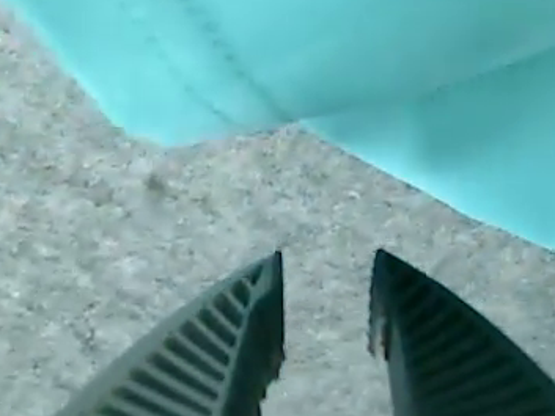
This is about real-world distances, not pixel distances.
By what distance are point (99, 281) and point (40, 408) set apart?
0.050m

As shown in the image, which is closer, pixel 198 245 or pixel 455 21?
pixel 455 21

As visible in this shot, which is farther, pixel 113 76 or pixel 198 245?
pixel 198 245

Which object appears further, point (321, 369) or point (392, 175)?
point (321, 369)

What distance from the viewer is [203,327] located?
0.108 meters

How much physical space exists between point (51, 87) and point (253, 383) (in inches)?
3.19

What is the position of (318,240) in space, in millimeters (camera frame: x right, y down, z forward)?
(10, 8, 177)

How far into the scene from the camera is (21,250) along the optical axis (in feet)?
0.581

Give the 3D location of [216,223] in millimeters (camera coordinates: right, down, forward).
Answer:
(-15, 4, 173)

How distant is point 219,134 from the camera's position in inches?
3.76

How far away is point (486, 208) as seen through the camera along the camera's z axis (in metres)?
0.172

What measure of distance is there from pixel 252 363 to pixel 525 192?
0.094 meters

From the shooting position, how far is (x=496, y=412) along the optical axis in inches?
3.49

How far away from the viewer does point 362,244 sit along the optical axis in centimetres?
17.8

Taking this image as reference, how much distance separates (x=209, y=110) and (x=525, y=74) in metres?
0.089

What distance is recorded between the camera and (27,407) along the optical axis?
0.208 m

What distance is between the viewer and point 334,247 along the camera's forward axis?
17.8 centimetres

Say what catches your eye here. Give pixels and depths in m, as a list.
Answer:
- stitched sleeve hem (117, 10): 0.086 m
